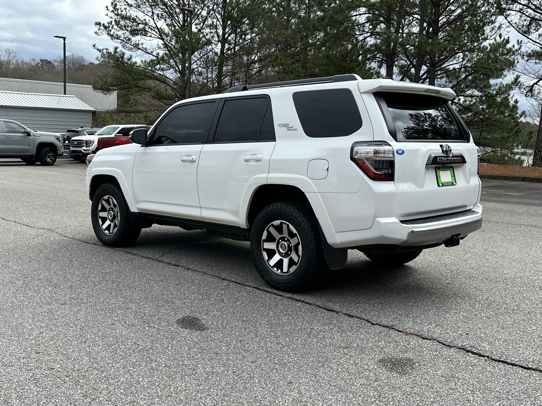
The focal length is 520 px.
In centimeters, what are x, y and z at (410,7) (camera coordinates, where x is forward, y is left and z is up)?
(2000, -532, 749)

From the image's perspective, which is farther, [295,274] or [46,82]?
[46,82]

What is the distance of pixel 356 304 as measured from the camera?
4512 millimetres

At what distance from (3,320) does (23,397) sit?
133 cm

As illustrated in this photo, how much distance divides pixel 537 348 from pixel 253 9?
92.4 ft

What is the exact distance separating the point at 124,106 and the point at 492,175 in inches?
1914

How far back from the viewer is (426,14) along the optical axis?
2055 centimetres

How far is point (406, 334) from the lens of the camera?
3838 millimetres

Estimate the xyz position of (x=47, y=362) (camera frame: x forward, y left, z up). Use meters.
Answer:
(3.28, 1.40, -1.00)

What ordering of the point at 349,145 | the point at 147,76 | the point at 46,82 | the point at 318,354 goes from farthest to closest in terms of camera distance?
the point at 46,82 → the point at 147,76 → the point at 349,145 → the point at 318,354

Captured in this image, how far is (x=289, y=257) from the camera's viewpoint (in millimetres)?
4742

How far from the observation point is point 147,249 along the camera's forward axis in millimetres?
6516

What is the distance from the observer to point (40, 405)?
2.79 meters

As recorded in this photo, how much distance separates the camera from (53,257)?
238 inches

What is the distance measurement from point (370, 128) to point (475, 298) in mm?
1867

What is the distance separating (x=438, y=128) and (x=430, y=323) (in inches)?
70.1

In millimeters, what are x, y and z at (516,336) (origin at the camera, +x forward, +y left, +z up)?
(3818, -1792, -973)

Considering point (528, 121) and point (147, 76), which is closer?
point (528, 121)

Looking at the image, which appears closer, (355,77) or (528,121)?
(355,77)

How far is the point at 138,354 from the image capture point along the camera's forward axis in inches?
134

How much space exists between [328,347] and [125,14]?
3041cm

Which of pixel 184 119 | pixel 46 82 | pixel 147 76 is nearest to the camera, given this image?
pixel 184 119

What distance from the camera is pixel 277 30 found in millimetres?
27109
